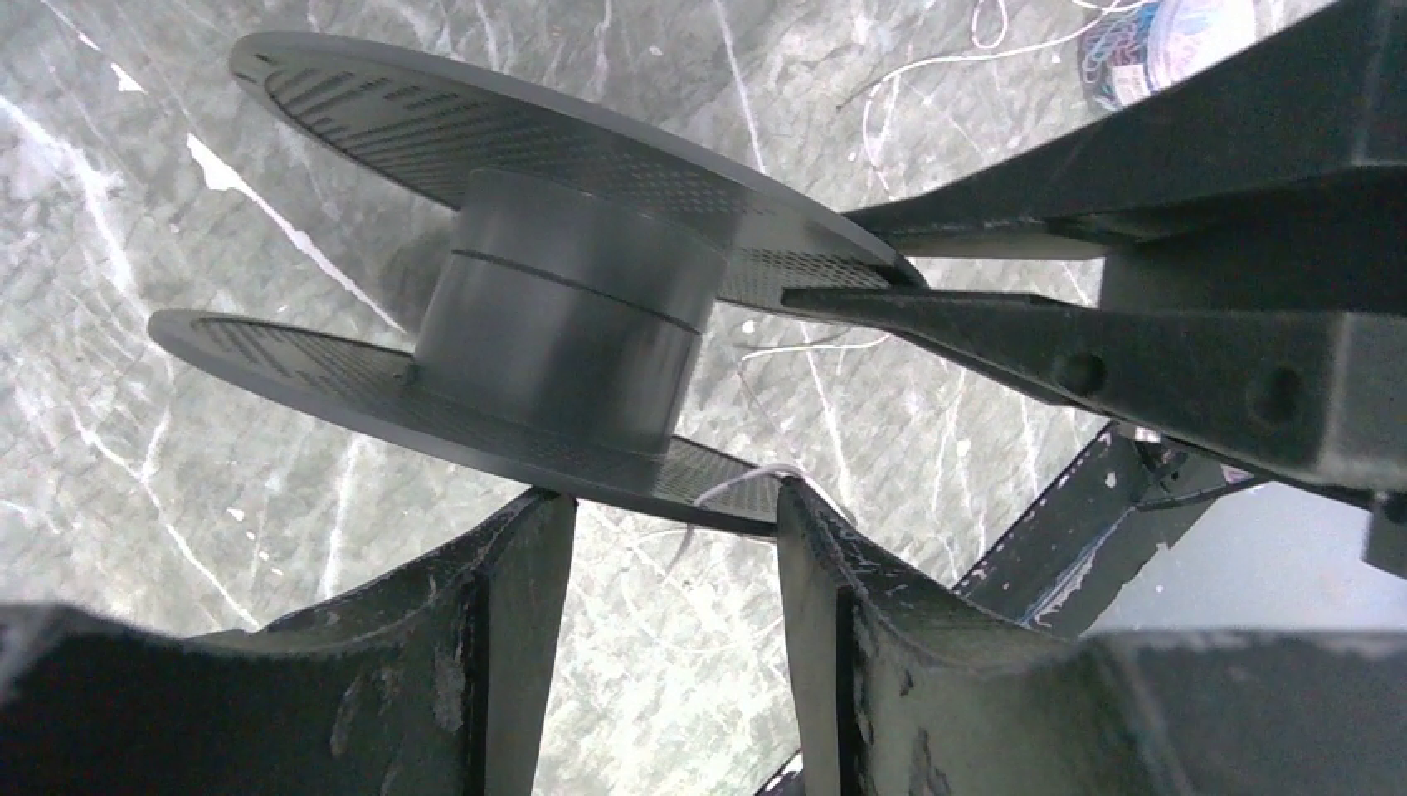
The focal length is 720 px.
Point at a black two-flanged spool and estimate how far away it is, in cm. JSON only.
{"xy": [618, 228], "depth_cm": 16.0}
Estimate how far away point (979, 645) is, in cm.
6.5
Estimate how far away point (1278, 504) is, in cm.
54.6
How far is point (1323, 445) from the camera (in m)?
0.089
